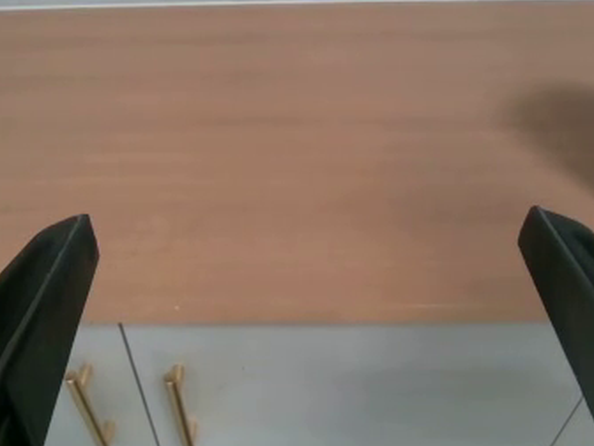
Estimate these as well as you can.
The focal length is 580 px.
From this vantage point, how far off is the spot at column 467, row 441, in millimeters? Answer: 587
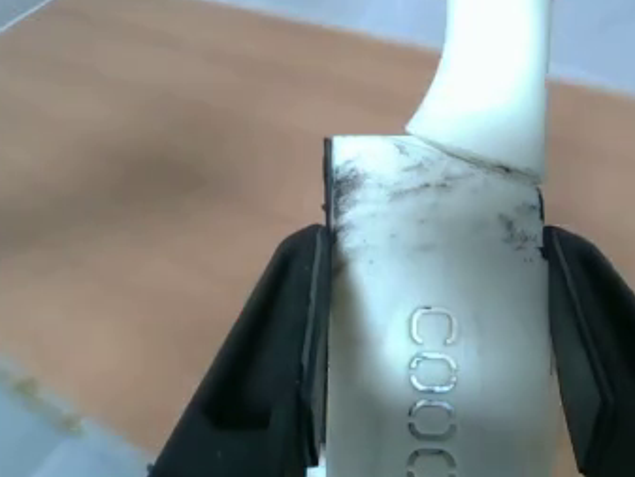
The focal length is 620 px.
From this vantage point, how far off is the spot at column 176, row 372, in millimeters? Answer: 571
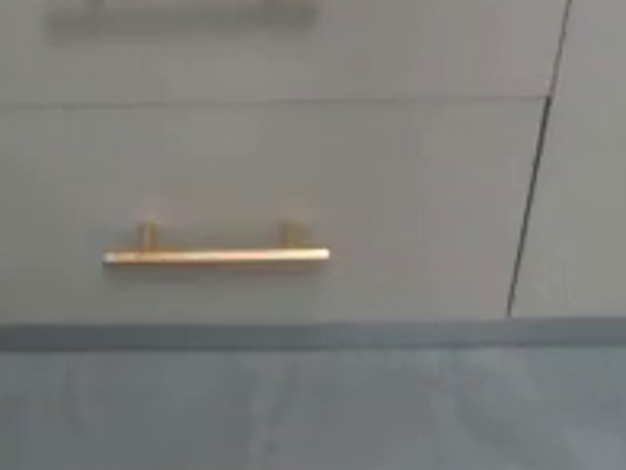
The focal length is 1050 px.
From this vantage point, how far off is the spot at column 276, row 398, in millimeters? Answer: 864
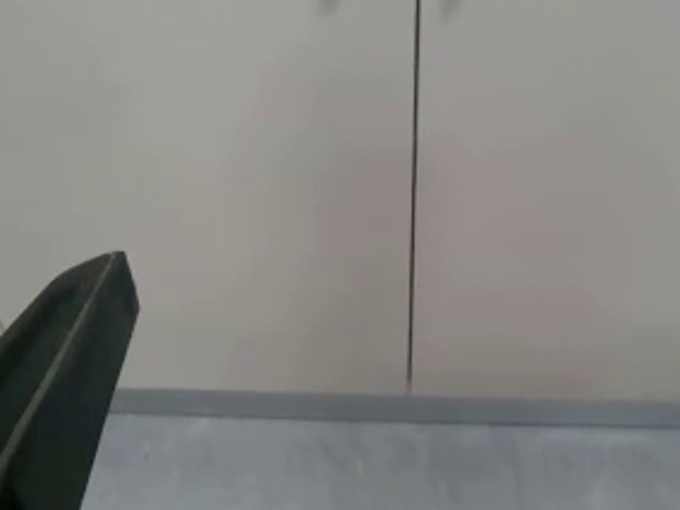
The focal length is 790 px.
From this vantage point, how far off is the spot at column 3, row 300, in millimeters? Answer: 777
